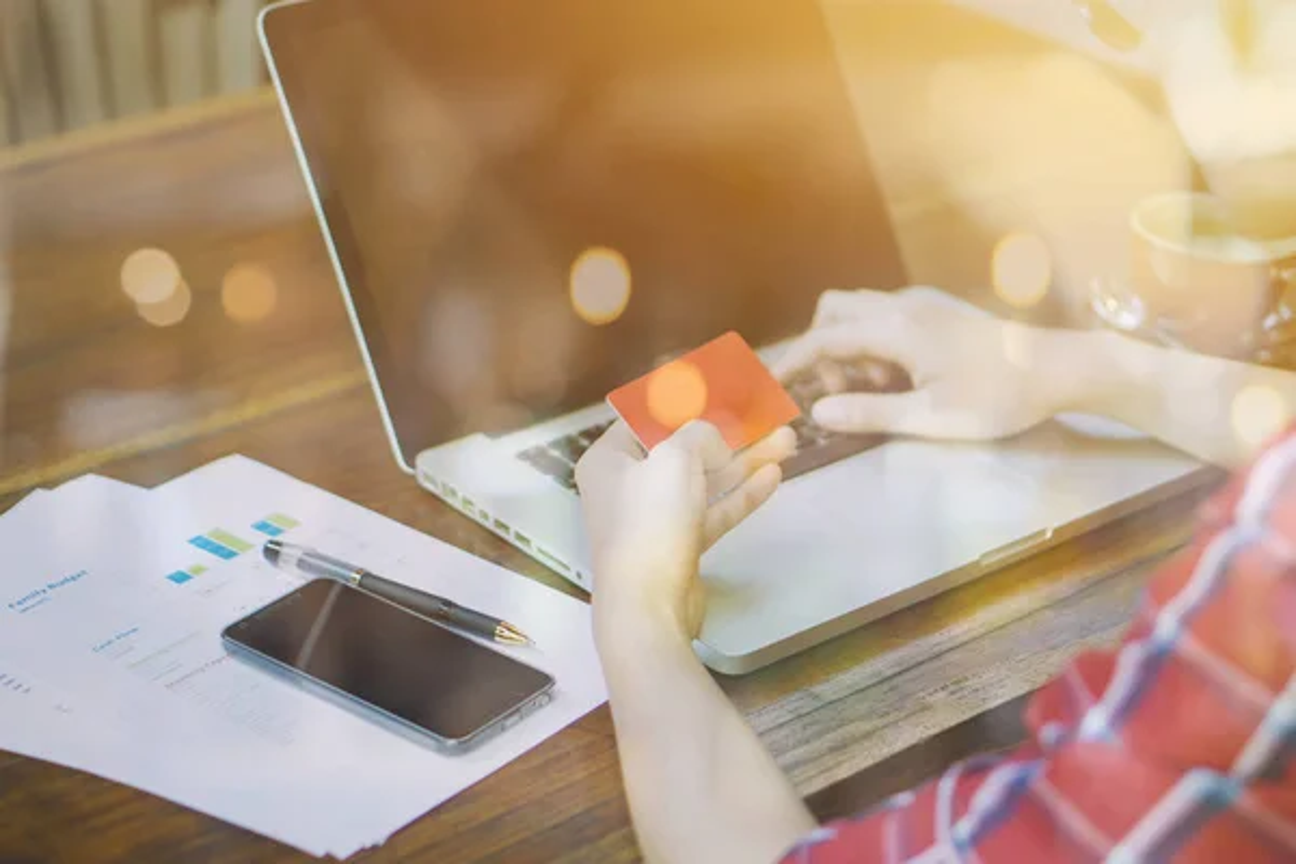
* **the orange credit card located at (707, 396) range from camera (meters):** 1.07
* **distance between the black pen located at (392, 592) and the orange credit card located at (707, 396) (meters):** 0.16
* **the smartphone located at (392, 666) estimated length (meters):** 0.13
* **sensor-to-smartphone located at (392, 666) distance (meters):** 0.98
